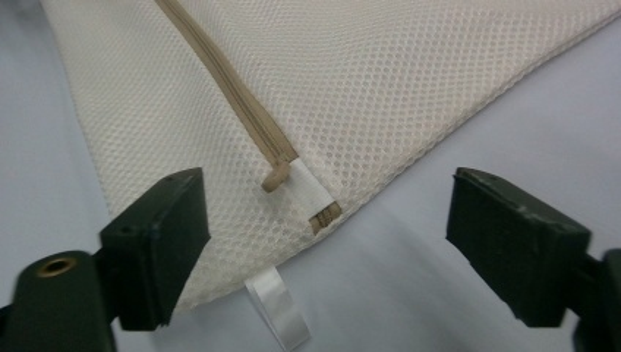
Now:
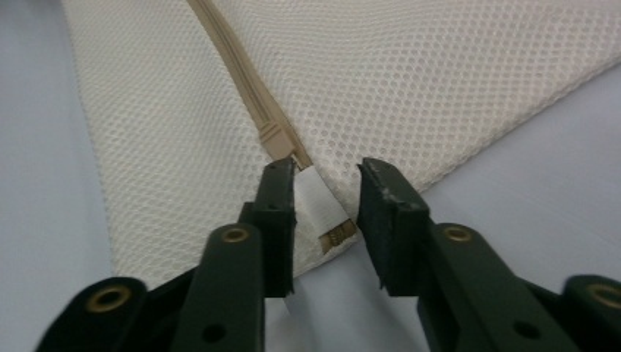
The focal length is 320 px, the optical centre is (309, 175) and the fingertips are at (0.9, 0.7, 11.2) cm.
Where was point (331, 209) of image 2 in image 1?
[318, 194]
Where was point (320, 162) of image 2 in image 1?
[305, 154]
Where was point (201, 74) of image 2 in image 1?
[191, 86]
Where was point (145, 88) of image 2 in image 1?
[139, 103]
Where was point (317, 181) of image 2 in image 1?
[303, 170]
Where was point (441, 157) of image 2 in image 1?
[411, 143]
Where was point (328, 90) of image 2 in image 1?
[308, 92]
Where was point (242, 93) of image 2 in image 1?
[230, 100]
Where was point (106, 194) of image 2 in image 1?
[109, 199]
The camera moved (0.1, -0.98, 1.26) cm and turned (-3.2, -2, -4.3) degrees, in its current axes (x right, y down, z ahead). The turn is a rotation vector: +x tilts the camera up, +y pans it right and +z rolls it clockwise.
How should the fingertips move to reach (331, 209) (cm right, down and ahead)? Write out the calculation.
Match in image 1: (318, 194)
Lens distortion: small
Corrected for the turn = (318, 194) rotated by (3.2, 2, 4.3) degrees = (328, 177)
Parallax in y = 177 - 209 = -32 px
Pixels from centre = 177 - 175 = 2 px
Depth = (focal length * move down - pixels from centre * move ahead) / parallax = (320 * (-0.98) - 2 * 1.26) / (-32) = (-313.6 - 2.52) / (-32) = -316.12 / (-32) = 9.9 cm
Right of the camera = (x - centre x) * depth / focal length = (331 - 309) * 9.9 / 320 = 0.7 cm
Down from the camera = (y - centre y) * depth / focal length = (209 - 175) * 9.9 / 320 = 1.1 cm
From the fingertips = (right, down, depth) - fingertips = (0.7, 1.1, 9.9) - (0.9, 0.7, 11.2) = (-0.2, 0.4, -1.3) cm
Between the fingers? yes
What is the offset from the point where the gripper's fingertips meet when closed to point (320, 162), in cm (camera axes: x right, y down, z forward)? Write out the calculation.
Match in image 1: (305, 154)
Lens distortion: small
Corrected for the turn = (305, 154) rotated by (3.2, 2, 4.3) degrees = (318, 136)
Parallax in y = 136 - 162 = -26 px
Pixels from centre = 136 - 175 = -39 px
Depth = (focal length * move down - pixels from centre * move ahead) / parallax = (320 * (-0.98) - (-39) * 1.26) / (-26) = (-313.6 - (-49.14)) / (-26) = -264.46 / (-26) = 10.2 cm
Right of the camera = (x - centre x) * depth / focal length = (320 - 309) * 10.2 / 320 = 0.4 cm
Down from the camera = (y - centre y) * depth / focal length = (162 - 175) * 10.2 / 320 = -0.4 cm
From the fingertips = (right, down, depth) - fingertips = (0.4, -0.4, 10.2) - (0.9, 0.7, 11.2) = (-0.5, -1.1, -1.0) cm
Between the fingers? maybe
